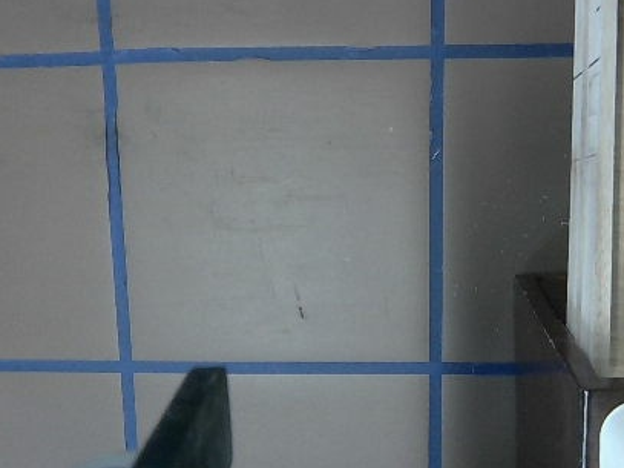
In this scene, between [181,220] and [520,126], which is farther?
[181,220]

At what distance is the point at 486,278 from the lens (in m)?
0.521

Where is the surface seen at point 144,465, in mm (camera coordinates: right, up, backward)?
(-25, -35, -113)

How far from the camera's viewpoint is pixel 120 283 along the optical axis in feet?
1.845

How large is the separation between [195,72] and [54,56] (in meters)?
0.104

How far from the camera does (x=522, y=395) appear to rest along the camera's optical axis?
0.501 m

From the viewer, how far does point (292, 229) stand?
535mm

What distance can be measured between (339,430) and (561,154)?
0.877 ft

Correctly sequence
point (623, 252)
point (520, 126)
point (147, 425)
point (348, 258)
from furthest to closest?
1. point (147, 425)
2. point (348, 258)
3. point (520, 126)
4. point (623, 252)

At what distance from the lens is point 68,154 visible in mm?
549

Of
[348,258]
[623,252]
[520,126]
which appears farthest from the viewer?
[348,258]

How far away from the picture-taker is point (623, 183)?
38.3 cm

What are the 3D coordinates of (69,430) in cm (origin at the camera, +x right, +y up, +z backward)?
(-18.7, -15.2, -59.0)

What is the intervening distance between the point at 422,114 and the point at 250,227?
152 mm

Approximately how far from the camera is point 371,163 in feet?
1.699

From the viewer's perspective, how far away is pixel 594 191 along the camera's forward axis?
35.2cm

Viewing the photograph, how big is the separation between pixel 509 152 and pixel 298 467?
0.952ft

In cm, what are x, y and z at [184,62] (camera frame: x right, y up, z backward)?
(-9.1, 12.4, -52.4)

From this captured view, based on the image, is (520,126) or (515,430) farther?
(515,430)

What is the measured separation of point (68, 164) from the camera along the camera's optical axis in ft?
1.808

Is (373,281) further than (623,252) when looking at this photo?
Yes

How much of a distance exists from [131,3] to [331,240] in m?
0.222

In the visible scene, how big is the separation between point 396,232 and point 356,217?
0.103 ft
